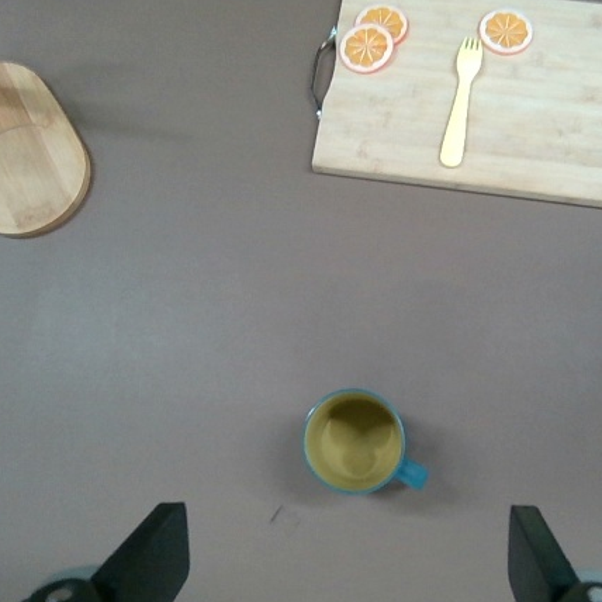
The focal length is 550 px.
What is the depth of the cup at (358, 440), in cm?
46.8
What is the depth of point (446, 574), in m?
0.50
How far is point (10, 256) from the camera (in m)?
0.57
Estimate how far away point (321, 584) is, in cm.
50.1
